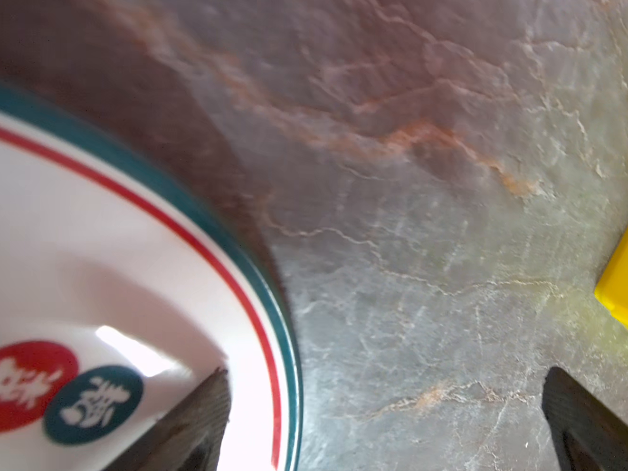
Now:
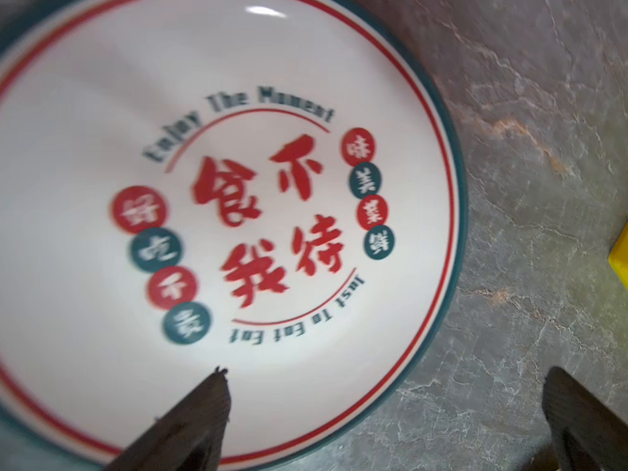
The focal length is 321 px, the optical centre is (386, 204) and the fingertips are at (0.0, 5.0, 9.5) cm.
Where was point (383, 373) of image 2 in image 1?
out of view
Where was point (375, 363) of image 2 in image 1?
out of view
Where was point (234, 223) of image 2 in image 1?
out of view
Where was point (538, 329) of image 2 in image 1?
[495, 413]
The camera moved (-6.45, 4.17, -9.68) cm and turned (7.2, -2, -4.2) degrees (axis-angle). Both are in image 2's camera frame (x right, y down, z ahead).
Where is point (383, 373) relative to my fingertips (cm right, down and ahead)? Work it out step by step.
Match in image 1: out of view, so can't triangulate
Depth ~ 18.1 cm
Right of the camera ~ -0.2 cm
Down from the camera ~ 8.9 cm
From the fingertips = (right, down, depth) - fingertips = (-0.2, 8.9, 18.1) - (0.0, 5.0, 9.5) = (-0.2, 3.9, 8.6) cm
Is that point where the fingertips would close? no
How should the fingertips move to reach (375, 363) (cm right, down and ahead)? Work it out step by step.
Match in image 1: out of view, so can't triangulate
Depth ~ 18.1 cm
Right of the camera ~ -0.6 cm
Down from the camera ~ 8.4 cm
From the fingertips = (right, down, depth) - fingertips = (-0.6, 8.4, 18.1) - (0.0, 5.0, 9.5) = (-0.6, 3.4, 8.6) cm
Is that point where the fingertips would close? no
